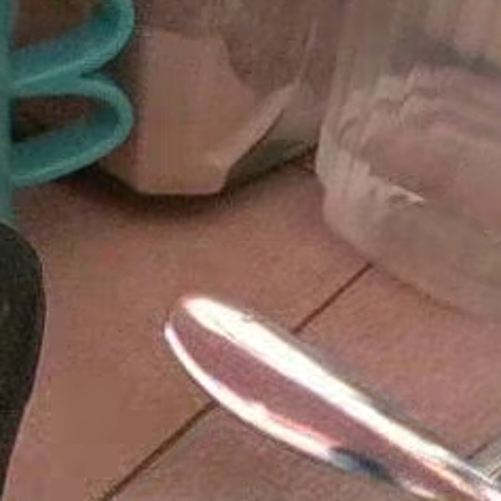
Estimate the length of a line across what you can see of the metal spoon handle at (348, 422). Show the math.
Physical span ≈ 1.3 cm
Opposite edges: (323, 461), (366, 396)
Span in pixels = sqrt((366 - 323)^2 + (461 - 396)^2) = 78 px
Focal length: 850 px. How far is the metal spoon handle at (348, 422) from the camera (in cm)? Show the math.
Depth = focal length * physical span / span in pixels = 850 * 1.3 / 78 = 14.2 cm
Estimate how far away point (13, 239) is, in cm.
9.2
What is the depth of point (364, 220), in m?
0.24
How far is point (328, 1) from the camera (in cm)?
22.2
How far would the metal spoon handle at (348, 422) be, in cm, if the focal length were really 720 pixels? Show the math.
Depth = focal length * physical span / span in pixels = 720 * 1.3 / 78 = 12.0 cm
